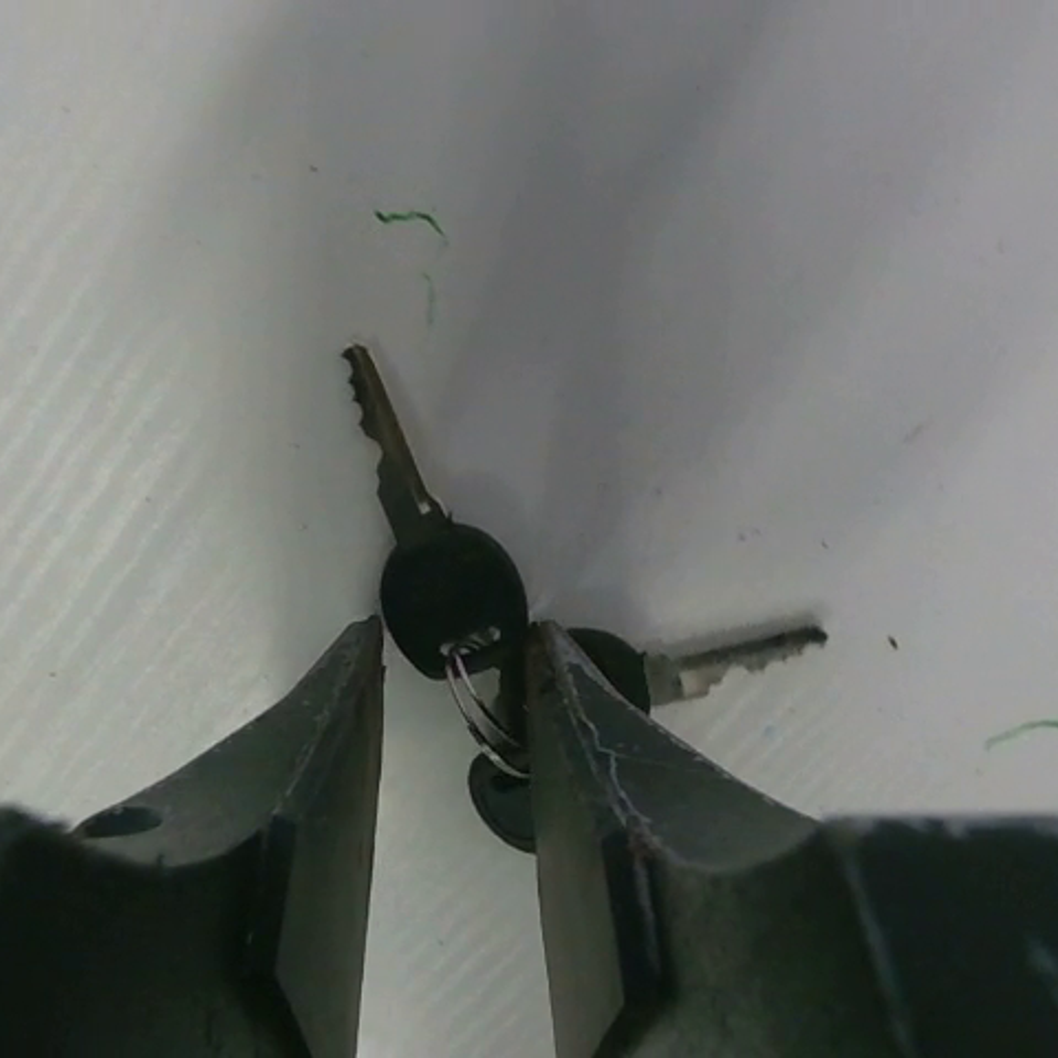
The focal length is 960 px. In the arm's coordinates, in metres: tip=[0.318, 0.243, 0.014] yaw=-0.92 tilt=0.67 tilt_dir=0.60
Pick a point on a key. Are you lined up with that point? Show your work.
Key: pixel (426, 530)
Spot straight below the gripper: (451, 630)
Gap right in the picture ~ -0.004 m
Gap up in the picture ~ 0.016 m
Picture right, in the arm's axes = (cos(yaw), sin(yaw)) = (cos(-0.92), sin(-0.92)) = (0.606, -0.796)
Picture up, in the arm's axes = (-sin(yaw), cos(yaw)) = (0.796, 0.606)
Move = gap right * picture right + gap up * picture up = -0.004 * (0.606, -0.796) + 0.016 * (0.796, 0.606) = (0.010, 0.013) m
New position = tip + move = (0.318, 0.243) + (0.010, 0.013) = (0.328, 0.256) m
Distance to move = sqrt(0.010**2 + 0.013**2) = 0.016 m
Lined up (within 0.02 m)? 0.016 < 0.02, so yes
